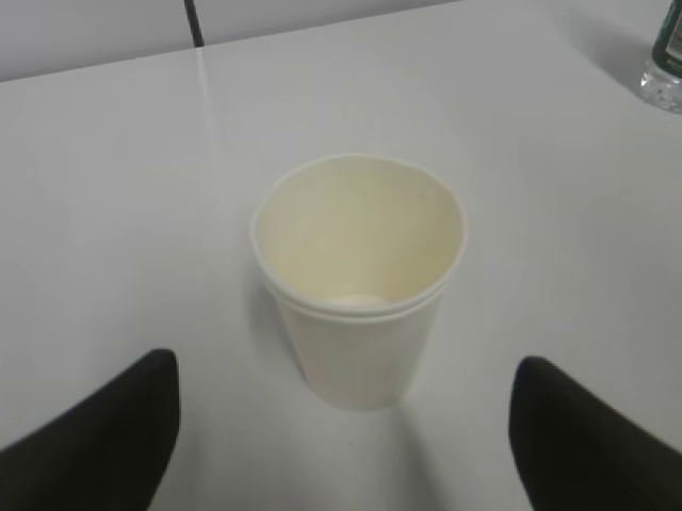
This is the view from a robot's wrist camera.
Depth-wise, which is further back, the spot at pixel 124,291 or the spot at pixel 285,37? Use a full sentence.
Checking the spot at pixel 124,291 against the spot at pixel 285,37, the farther from the camera turns out to be the spot at pixel 285,37.
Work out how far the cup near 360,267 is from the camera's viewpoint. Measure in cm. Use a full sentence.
The distance from the camera to the cup near 360,267 is 23.7 cm.
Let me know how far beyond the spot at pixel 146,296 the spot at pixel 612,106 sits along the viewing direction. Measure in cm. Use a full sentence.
The depth of the spot at pixel 612,106 minus the depth of the spot at pixel 146,296 comes out to 10.2 cm.
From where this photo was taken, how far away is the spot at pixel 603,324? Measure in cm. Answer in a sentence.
The camera's distance to the spot at pixel 603,324 comes out to 23.7 cm.
